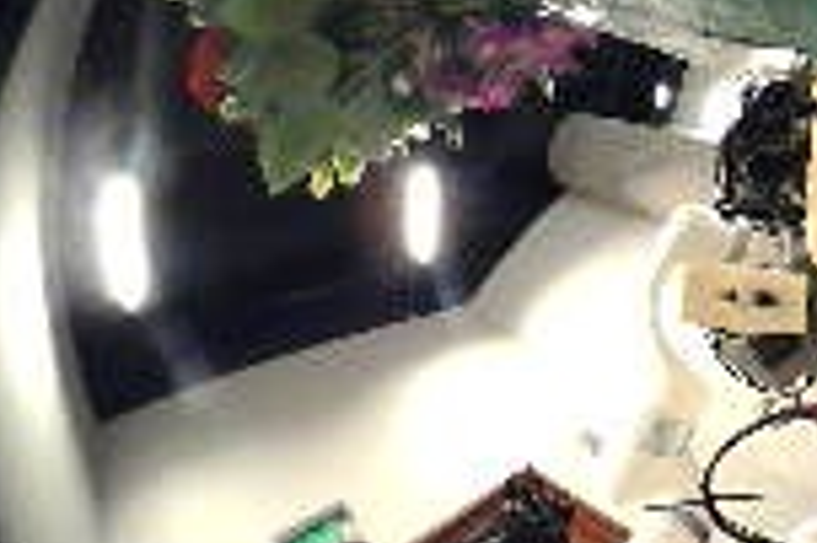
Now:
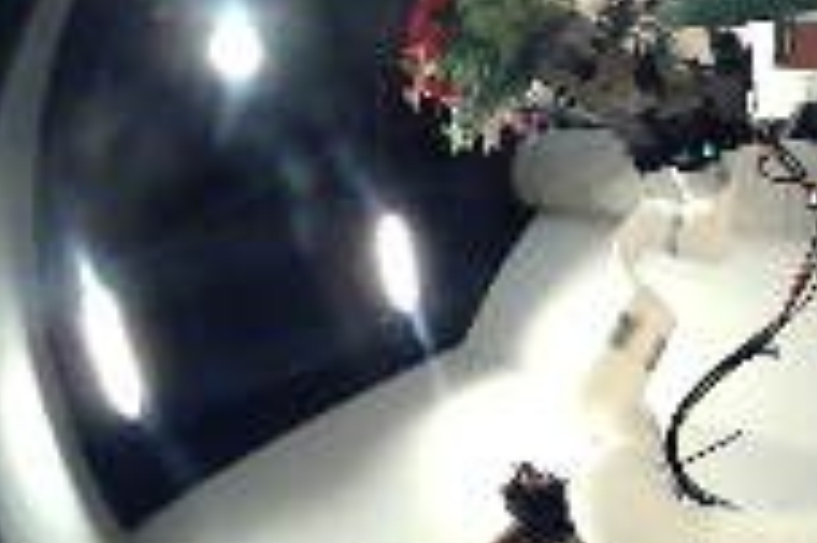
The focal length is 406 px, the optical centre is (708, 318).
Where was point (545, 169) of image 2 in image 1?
[582, 151]
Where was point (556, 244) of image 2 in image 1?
[579, 226]
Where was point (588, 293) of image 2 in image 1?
[605, 280]
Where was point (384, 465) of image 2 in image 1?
[372, 408]
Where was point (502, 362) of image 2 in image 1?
[504, 329]
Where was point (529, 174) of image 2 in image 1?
[565, 153]
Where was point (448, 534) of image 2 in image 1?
[425, 489]
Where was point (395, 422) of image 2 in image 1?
[388, 366]
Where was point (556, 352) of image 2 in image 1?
[560, 329]
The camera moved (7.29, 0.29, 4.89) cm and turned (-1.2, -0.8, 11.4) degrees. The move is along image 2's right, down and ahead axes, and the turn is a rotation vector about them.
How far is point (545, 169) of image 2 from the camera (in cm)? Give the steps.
Same point in image 1: (582, 151)
Lens distortion: too large to triangulate
Depth ≈ 272.2 cm
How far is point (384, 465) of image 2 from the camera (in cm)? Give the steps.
Same point in image 1: (372, 408)
Lens distortion: too large to triangulate
Depth ≈ 146.0 cm
